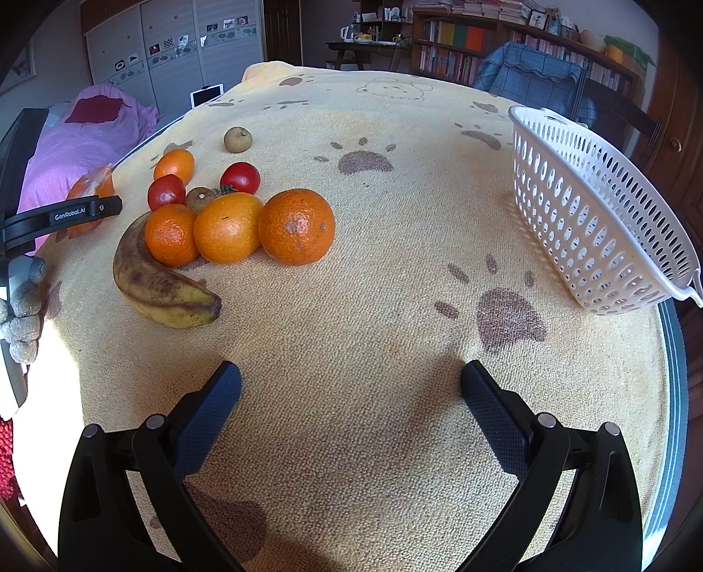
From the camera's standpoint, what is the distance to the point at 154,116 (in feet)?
4.713

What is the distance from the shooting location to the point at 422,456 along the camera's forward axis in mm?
88

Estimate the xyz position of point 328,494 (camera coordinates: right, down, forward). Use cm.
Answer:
(-0.7, 7.7, 7.9)

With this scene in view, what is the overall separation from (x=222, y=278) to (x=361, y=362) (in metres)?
0.089

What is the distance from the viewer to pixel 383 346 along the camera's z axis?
117 mm

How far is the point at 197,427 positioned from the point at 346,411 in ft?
0.189

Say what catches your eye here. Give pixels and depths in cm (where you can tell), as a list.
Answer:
- basket (593, 211)
- spotted banana (163, 286): 10.9 cm
- worktop (374, 308): 12.8 cm

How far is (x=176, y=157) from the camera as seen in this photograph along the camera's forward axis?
174 mm

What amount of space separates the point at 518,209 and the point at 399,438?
17.9 cm

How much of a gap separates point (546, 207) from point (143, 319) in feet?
0.785

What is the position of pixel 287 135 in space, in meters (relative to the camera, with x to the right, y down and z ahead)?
(-0.059, -0.148, 0.228)

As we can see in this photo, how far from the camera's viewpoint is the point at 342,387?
107mm

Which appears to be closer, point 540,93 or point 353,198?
point 353,198

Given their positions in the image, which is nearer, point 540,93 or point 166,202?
point 166,202

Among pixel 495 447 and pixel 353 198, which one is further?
pixel 353 198

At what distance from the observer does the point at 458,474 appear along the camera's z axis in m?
0.083

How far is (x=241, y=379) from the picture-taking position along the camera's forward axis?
108 mm

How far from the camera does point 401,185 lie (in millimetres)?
183
